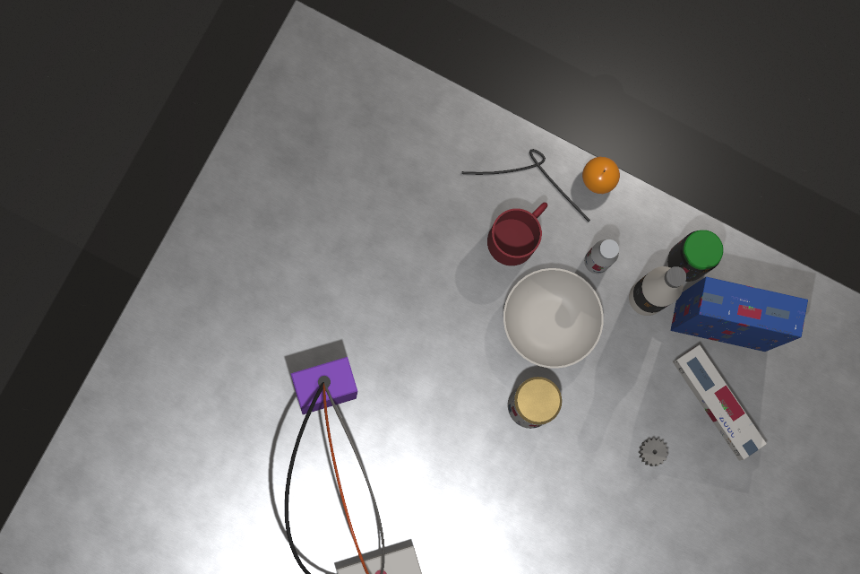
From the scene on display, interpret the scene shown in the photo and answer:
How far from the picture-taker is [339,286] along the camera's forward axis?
8.678ft

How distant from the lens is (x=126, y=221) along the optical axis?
3413 mm

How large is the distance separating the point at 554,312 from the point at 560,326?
0.024 metres

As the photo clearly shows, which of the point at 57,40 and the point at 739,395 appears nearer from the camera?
the point at 739,395

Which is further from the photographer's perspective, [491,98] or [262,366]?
[491,98]

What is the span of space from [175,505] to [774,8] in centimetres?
179.0

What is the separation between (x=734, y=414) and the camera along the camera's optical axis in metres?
2.619

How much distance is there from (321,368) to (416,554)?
32.2 centimetres

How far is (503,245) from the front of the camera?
2.667m

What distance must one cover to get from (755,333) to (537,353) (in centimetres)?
34.9

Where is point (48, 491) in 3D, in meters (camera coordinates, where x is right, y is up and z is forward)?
(-0.599, -0.320, 2.571)

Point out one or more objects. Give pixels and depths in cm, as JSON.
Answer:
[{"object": "jar", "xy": [696, 254], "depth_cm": 256.1}, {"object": "bottle", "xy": [657, 290], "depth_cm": 250.7}]

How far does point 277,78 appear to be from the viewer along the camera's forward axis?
268.8 centimetres

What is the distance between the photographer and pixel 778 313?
2.467 metres

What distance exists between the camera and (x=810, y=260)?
348.9cm

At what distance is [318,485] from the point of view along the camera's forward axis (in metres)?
2.597

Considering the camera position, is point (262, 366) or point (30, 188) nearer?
point (262, 366)

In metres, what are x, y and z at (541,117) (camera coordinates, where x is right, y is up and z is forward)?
(0.239, 0.363, 3.499)
